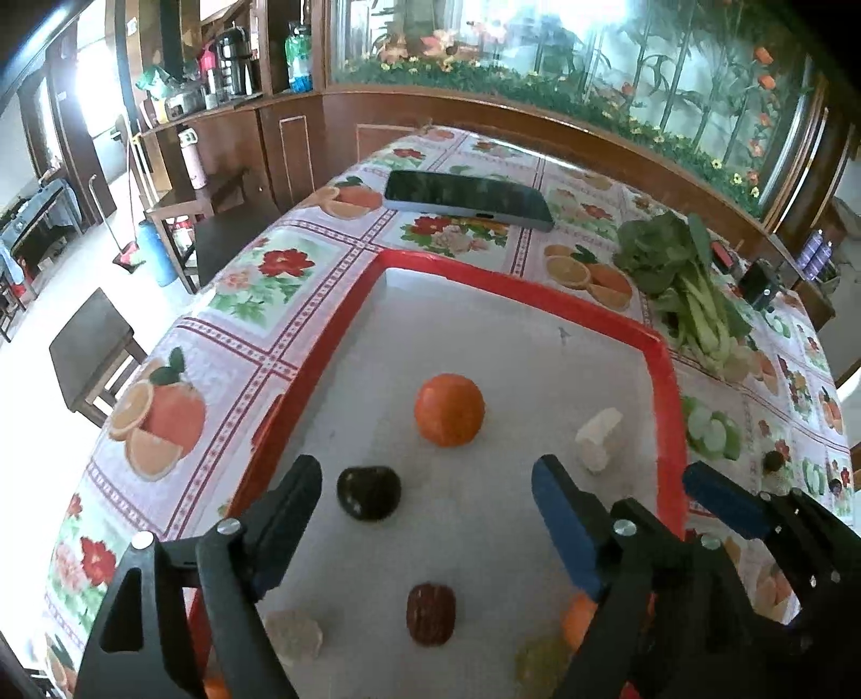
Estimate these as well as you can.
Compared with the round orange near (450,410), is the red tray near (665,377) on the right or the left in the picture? right
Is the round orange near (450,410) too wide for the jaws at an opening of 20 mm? yes
